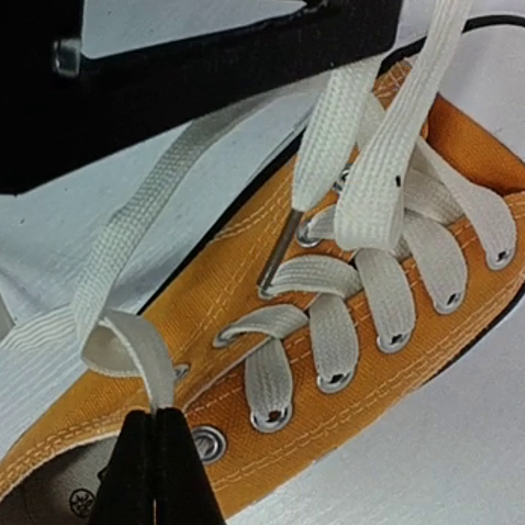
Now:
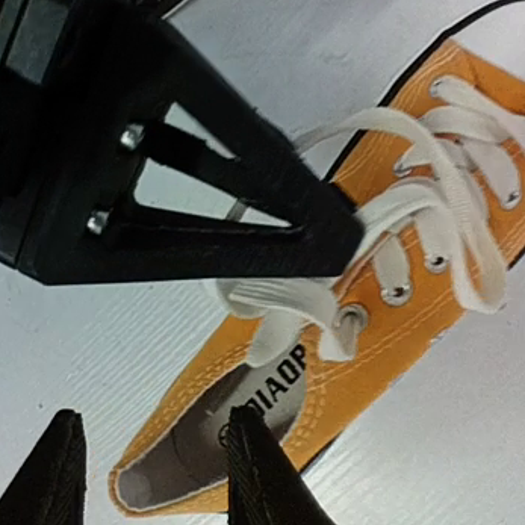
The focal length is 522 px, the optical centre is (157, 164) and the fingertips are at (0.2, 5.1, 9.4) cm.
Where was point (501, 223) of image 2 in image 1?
[431, 330]
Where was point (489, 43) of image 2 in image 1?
[454, 78]
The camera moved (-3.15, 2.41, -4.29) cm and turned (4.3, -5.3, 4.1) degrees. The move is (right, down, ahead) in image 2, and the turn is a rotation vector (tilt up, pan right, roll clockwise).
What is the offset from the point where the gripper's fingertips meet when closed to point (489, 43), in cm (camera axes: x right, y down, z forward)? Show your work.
In image 1: (454, 78)
Lens distortion: too large to triangulate
Depth ≈ 16.1 cm
Right of the camera ≈ 12.2 cm
Down from the camera ≈ -4.4 cm
From the fingertips = (right, down, depth) - fingertips = (12.2, -4.4, 16.1) - (0.2, 5.1, 9.4) = (12.0, -9.5, 6.7) cm
Between the fingers? no
